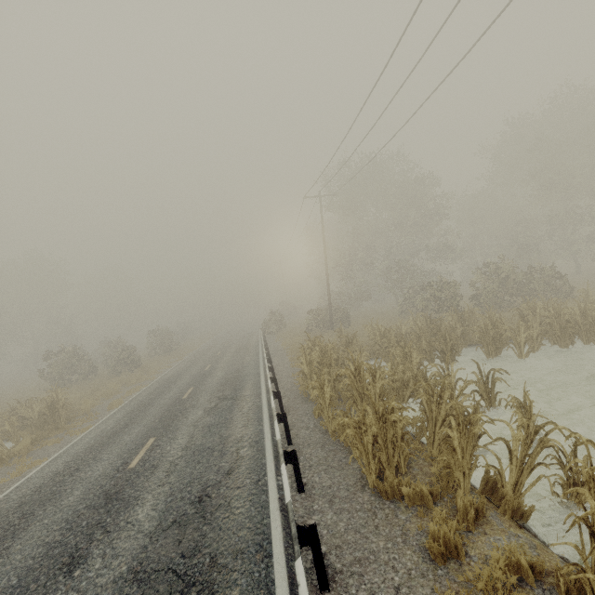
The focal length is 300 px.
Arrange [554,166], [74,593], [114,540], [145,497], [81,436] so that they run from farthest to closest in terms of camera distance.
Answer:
[554,166] > [81,436] > [145,497] > [114,540] > [74,593]

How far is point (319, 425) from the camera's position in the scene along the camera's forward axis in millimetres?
8703

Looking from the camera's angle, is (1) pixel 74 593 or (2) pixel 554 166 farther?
(2) pixel 554 166

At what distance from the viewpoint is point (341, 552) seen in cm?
438

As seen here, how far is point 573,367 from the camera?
34.0 feet

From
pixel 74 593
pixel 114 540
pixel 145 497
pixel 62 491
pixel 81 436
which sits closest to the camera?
pixel 74 593

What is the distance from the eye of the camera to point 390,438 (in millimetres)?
5660

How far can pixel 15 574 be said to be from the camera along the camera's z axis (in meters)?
4.90

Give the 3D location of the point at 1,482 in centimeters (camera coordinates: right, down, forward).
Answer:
(-914, 572, 918)

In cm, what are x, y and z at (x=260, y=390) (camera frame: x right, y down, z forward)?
(-159, 400, 1287)

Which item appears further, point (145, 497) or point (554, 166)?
point (554, 166)

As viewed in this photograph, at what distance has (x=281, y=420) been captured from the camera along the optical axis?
25.7 ft

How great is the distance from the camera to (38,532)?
5902 mm

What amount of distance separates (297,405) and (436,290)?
43.9ft

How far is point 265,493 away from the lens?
5844 mm

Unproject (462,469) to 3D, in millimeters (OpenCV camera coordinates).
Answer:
(2821, 2932, 5086)

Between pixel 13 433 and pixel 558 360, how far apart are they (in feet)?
71.9

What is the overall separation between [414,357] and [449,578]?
749cm

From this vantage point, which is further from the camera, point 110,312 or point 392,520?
point 110,312

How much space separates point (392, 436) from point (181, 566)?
397cm

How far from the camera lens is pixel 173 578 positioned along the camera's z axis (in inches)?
167
